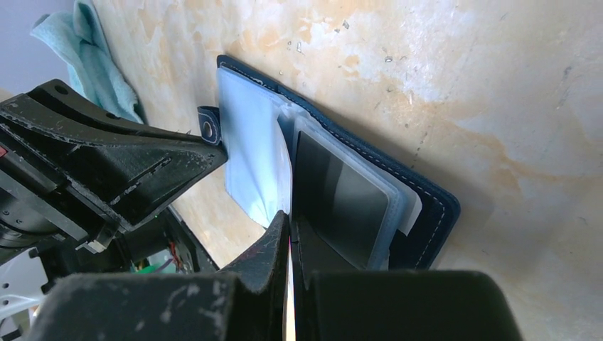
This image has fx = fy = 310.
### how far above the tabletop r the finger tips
0.018 m

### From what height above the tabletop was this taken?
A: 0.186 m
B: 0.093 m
B: 0.093 m

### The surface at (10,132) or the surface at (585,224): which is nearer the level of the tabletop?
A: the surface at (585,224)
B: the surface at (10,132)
A: the surface at (585,224)

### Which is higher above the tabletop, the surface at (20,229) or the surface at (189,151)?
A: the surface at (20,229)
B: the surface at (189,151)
A: the surface at (20,229)

